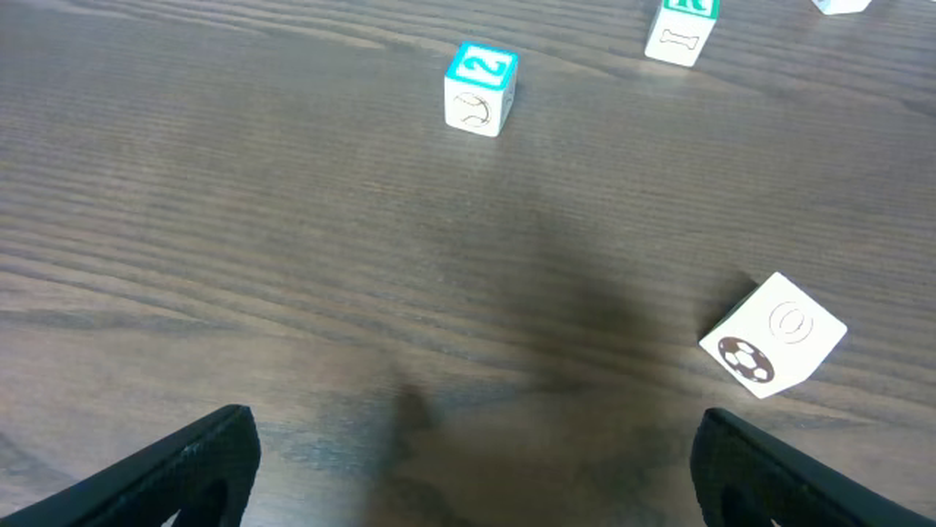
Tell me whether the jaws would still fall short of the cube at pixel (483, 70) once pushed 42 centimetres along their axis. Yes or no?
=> No
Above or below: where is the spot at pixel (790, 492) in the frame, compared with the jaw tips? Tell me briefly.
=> In the frame, the spot at pixel (790, 492) is below the jaw tips.
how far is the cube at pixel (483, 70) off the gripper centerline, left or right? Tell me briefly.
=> 0.6 centimetres to the right, more or less.
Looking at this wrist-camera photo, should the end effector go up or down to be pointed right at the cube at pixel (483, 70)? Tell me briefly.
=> Move the hand up.
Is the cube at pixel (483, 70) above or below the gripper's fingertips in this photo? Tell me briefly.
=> In the photo, the cube at pixel (483, 70) is above the gripper's fingertips.
